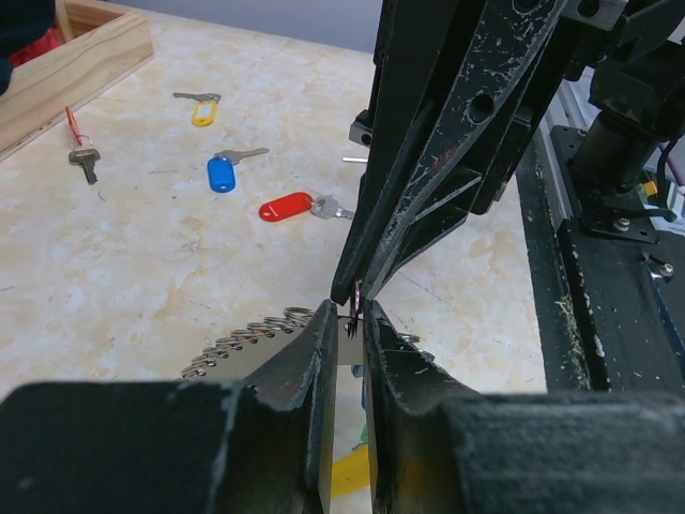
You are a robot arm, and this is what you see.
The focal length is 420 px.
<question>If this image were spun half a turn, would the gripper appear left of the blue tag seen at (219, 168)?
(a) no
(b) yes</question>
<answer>(b)</answer>
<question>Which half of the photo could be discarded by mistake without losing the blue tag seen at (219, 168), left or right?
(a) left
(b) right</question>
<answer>(b)</answer>
